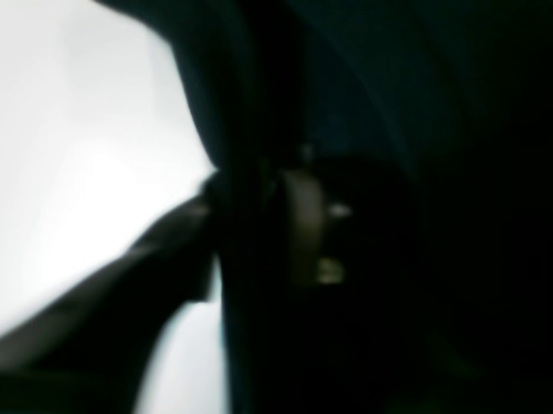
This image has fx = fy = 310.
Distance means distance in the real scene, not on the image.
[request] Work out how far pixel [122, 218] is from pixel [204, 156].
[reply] I'd say 43 mm.
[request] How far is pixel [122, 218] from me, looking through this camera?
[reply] It's 125 mm away.
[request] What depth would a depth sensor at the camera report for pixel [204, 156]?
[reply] It's roughly 119 mm from the lens.
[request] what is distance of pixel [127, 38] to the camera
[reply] It's about 119 mm away.
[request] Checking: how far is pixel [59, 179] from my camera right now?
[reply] 126 mm.
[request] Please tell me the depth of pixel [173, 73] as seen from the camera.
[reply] Estimated at 118 mm.
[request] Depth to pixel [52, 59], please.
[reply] Looks like 122 mm.
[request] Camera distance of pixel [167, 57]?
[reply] Looks like 117 mm.
